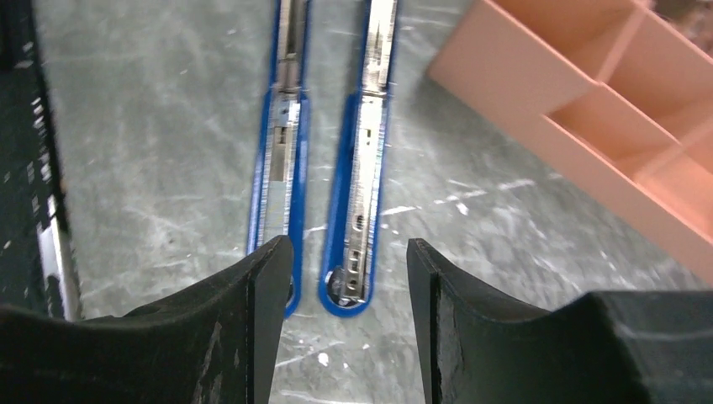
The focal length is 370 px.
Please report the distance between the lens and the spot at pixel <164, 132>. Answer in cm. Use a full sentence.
The distance between the lens and the spot at pixel <164, 132> is 24.0 centimeters.
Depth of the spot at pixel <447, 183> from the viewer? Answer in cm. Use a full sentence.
In this image, the depth of the spot at pixel <447, 183> is roughly 26.9 centimeters.
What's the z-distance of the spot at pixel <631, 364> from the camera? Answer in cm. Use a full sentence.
The range from the camera to the spot at pixel <631, 364> is 3.1 centimeters.
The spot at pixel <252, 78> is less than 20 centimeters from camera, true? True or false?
False.
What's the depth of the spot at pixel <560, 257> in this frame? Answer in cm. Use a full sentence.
In camera coordinates, the spot at pixel <560, 257> has a depth of 27.6 centimeters.
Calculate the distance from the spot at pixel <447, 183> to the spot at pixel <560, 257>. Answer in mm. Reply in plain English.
Straight-line distance, the spot at pixel <447, 183> to the spot at pixel <560, 257>: 105 millimeters.
